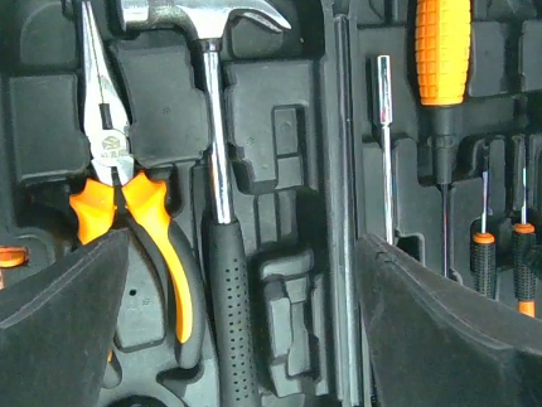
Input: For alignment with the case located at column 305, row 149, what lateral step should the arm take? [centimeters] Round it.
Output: 3 to the right
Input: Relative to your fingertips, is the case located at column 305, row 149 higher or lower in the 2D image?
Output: higher
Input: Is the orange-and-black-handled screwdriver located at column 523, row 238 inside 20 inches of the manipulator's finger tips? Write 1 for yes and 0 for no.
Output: 1
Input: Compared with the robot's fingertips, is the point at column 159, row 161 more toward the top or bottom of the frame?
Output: top
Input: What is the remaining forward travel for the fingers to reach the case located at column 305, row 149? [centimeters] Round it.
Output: 7
